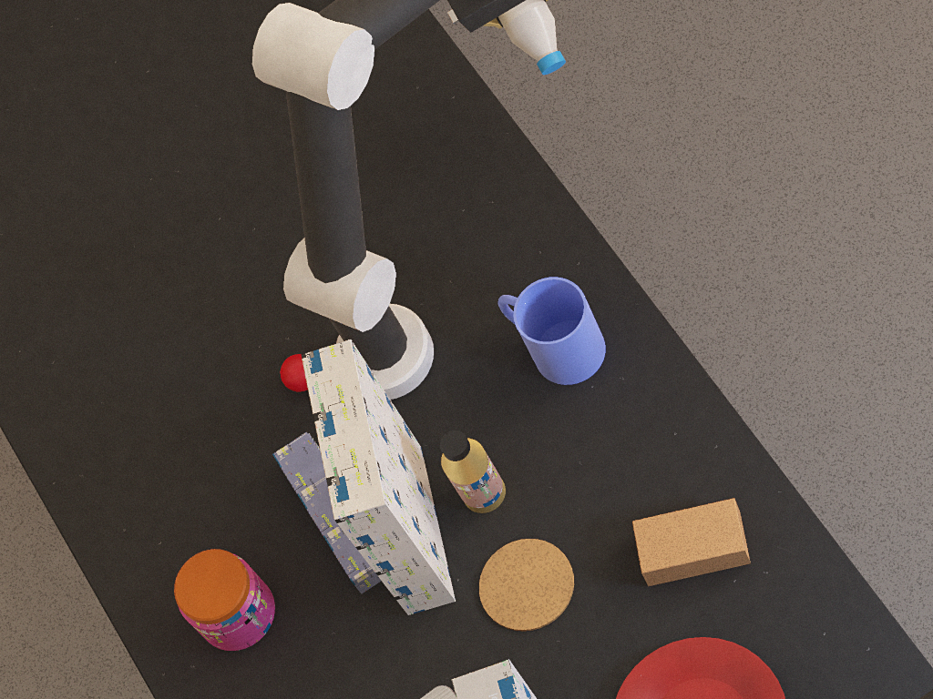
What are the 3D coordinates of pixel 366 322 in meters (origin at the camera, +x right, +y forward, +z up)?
(-0.107, 2.735, 0.029)

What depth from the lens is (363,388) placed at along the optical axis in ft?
8.535

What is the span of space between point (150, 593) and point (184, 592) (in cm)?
12.9

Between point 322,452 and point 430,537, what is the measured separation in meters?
0.220

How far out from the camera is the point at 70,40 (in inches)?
127.01

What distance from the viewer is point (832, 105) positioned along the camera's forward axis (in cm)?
387.6

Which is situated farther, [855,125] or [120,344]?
[855,125]

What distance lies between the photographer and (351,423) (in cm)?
257.0

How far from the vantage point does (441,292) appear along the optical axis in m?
2.937

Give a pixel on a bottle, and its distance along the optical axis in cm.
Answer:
(471, 472), 271.6 cm

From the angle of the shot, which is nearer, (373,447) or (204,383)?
(373,447)

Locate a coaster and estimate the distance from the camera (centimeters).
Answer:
[526, 584], 275.1 centimeters

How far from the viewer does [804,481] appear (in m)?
3.623

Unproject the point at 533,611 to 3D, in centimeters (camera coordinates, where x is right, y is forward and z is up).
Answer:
(7.2, 273.6, -28.0)

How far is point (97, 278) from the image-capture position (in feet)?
10.041

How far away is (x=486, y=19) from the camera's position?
2.773m

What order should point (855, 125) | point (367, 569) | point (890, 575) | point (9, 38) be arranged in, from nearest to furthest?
1. point (367, 569)
2. point (9, 38)
3. point (890, 575)
4. point (855, 125)

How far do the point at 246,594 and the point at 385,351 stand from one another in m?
0.316

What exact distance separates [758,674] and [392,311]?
0.576 m
